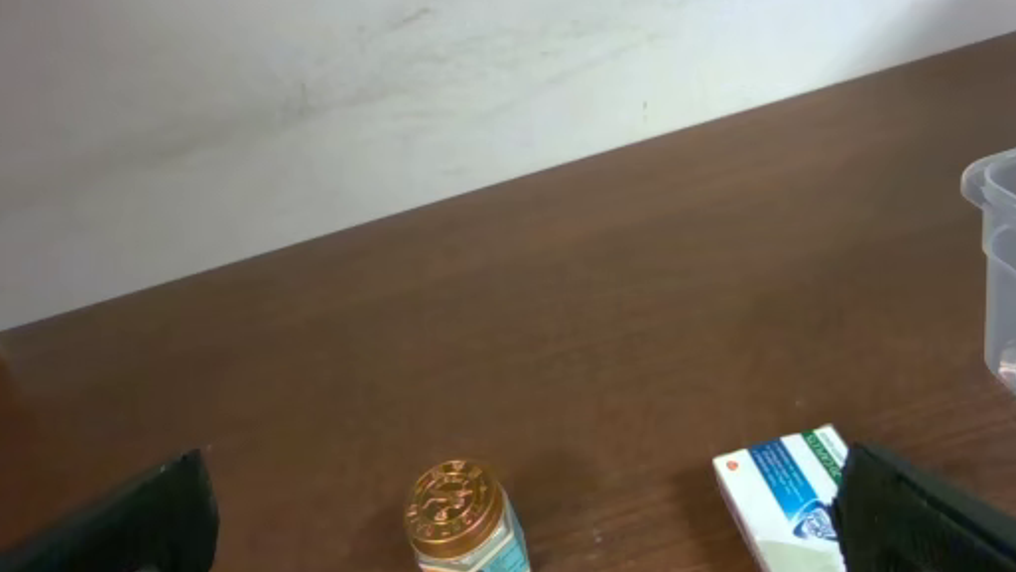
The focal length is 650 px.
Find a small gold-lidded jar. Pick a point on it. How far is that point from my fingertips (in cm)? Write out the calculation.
Where the fingertips would meet: pixel (525, 480), depth ≈ 9.5 cm
Small gold-lidded jar: pixel (465, 537), depth ≈ 23.5 cm
Ahead = object depth − fingertip depth = 23.5 − 9.5 = 14.0 cm
Right of the fingertips ≈ -2.4 cm
Down from the fingertips ≈ 7.1 cm
Straight-line distance = √(ahead² + right² + down²) = √(14.0² + (-2.4)² + 7.1²) = 15.9 cm
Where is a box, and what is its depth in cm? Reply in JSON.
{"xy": [778, 477], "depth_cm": 24.6}
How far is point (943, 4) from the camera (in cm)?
59.1
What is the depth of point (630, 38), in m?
0.578
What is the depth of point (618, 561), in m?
0.264
